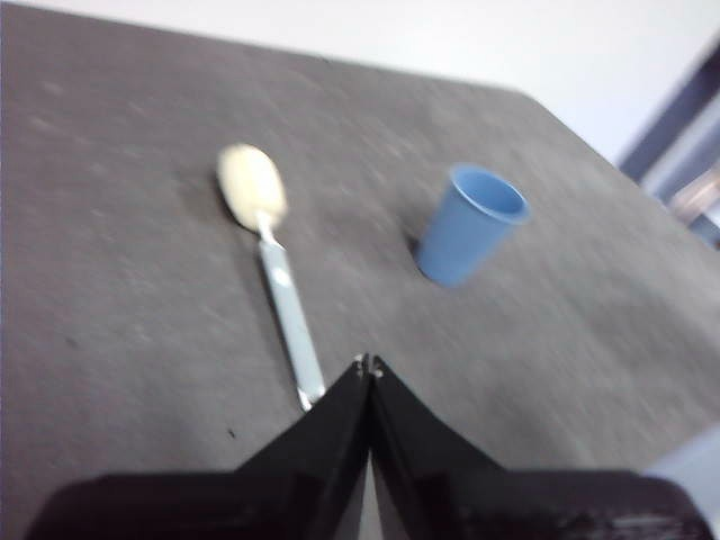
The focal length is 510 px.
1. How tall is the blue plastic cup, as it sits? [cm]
roughly 10.7 cm
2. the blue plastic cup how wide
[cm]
roughly 7.0 cm
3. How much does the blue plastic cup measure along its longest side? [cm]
roughly 12.4 cm
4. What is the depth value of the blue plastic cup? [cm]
roughly 46.7 cm
